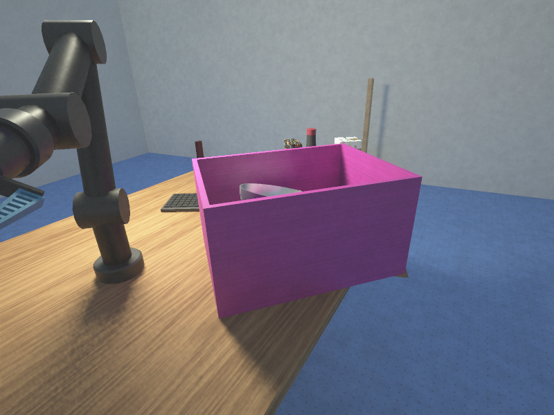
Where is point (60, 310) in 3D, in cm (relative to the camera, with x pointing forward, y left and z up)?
(58.2, 41.4, -19.8)

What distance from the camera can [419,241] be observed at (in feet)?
6.812

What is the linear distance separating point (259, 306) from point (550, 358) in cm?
138.5

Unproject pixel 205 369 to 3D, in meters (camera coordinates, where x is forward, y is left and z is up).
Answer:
(0.460, 0.108, -0.245)

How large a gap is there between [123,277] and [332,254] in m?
0.441

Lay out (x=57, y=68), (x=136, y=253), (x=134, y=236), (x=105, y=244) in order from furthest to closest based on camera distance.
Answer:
(x=134, y=236), (x=136, y=253), (x=105, y=244), (x=57, y=68)

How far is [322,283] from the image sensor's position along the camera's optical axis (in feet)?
1.952

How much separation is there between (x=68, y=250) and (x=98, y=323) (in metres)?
0.327

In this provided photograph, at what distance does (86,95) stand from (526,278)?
2.158 metres

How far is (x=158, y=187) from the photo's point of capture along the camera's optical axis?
1.183m

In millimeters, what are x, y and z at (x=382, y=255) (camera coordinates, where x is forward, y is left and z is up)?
(615, -213, -97)

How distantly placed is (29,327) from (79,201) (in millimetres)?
239

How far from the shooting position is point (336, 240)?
0.563m

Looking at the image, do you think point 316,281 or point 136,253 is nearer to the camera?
point 316,281

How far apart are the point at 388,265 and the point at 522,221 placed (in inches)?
90.90

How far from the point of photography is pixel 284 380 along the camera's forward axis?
0.440 meters

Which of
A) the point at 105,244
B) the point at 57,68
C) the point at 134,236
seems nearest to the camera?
the point at 57,68

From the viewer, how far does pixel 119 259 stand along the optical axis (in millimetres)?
653

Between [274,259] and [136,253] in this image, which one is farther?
[136,253]

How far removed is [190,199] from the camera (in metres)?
1.022

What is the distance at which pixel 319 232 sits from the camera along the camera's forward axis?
1.787 feet

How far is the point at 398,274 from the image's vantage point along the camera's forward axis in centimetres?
65.2

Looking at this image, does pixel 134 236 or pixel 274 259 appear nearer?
pixel 274 259
